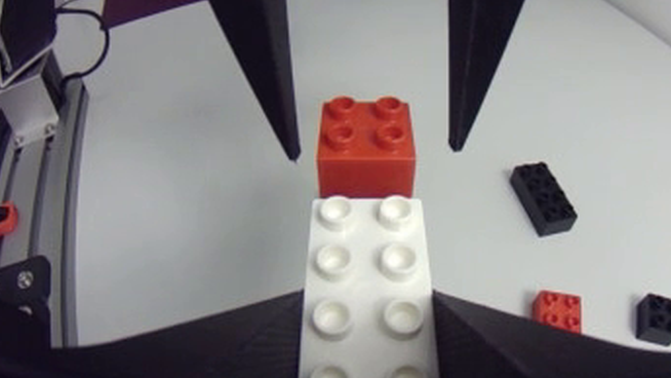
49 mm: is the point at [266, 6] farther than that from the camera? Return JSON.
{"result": true}
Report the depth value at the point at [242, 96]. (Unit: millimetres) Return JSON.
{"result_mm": 461}
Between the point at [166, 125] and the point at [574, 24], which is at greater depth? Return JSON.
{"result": "point at [574, 24]"}
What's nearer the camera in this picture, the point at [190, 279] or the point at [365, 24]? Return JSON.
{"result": "point at [190, 279]"}
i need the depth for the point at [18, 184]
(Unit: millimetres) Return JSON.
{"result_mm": 329}
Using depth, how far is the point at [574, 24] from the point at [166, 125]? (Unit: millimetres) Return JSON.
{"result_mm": 598}
